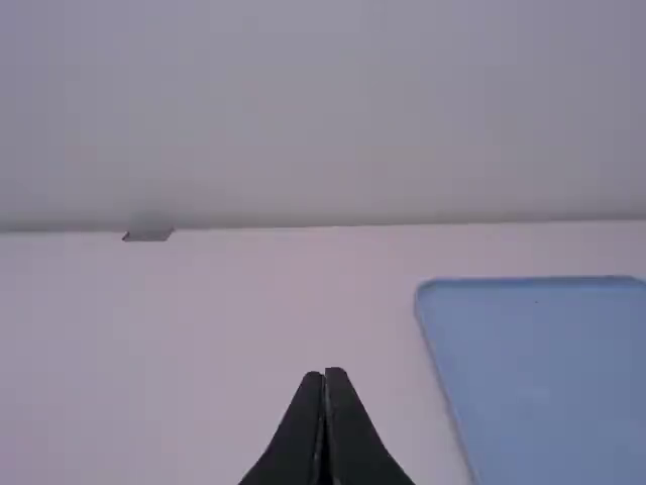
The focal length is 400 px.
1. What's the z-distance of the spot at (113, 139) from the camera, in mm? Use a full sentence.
Along the camera's viewing axis, the spot at (113, 139) is 538mm out.
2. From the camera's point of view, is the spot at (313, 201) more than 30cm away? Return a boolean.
True
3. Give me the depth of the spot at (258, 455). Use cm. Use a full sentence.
The camera sees the spot at (258, 455) at a depth of 28.3cm.
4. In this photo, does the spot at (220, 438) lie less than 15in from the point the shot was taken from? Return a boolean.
True
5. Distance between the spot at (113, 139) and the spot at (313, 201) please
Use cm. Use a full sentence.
Between the spot at (113, 139) and the spot at (313, 201), the distance is 28.9cm.
